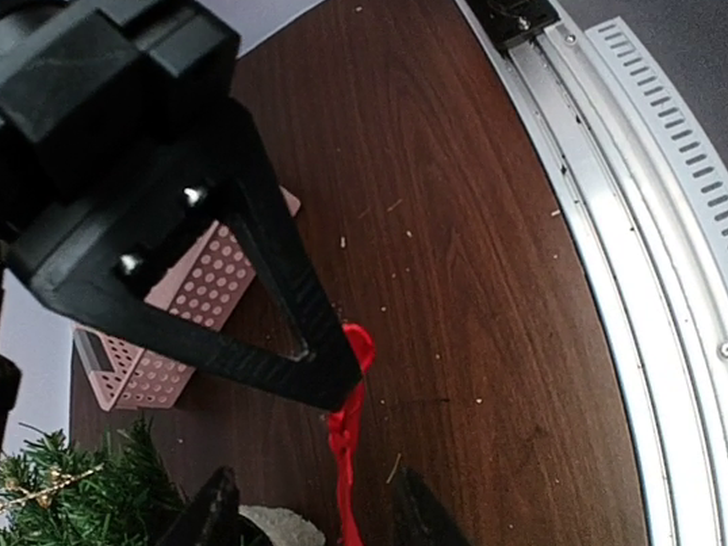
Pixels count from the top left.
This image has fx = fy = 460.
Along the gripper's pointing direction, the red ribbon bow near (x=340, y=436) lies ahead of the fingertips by 0.03 meters.
